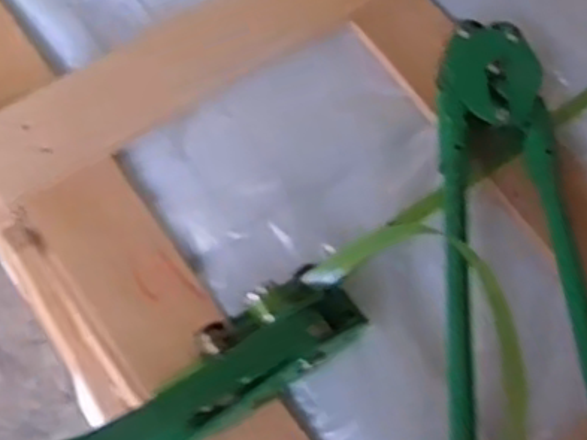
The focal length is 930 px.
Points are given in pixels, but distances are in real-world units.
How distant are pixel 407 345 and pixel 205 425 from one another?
0.17 metres

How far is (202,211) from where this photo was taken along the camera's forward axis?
77.7cm

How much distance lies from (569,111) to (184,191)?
0.35 m

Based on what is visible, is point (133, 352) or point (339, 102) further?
point (339, 102)

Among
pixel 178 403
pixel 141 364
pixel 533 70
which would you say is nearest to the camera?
pixel 178 403

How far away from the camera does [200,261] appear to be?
0.76 meters

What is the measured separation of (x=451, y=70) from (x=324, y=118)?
0.391 ft

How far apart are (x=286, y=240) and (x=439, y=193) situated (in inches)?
5.23

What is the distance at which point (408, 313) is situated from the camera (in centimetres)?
75.4

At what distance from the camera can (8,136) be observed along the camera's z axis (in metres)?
0.76

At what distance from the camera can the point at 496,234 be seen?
764 mm

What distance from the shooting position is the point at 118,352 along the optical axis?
0.73 metres

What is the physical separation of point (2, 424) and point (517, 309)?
1015 millimetres

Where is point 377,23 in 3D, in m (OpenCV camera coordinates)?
(0.078, -0.184, 0.854)

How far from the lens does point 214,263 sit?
2.490ft

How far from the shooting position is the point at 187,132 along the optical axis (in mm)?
801

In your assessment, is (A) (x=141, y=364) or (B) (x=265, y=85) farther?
(B) (x=265, y=85)

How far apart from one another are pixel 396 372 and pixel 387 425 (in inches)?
1.58

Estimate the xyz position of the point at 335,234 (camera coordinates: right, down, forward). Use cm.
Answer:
(3.5, 1.1, 77.0)

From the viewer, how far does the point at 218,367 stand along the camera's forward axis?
2.125ft

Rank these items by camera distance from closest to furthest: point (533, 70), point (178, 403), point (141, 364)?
1. point (178, 403)
2. point (141, 364)
3. point (533, 70)

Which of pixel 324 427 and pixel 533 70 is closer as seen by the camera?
pixel 324 427

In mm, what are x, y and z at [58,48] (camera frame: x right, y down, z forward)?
(-208, -153, 824)
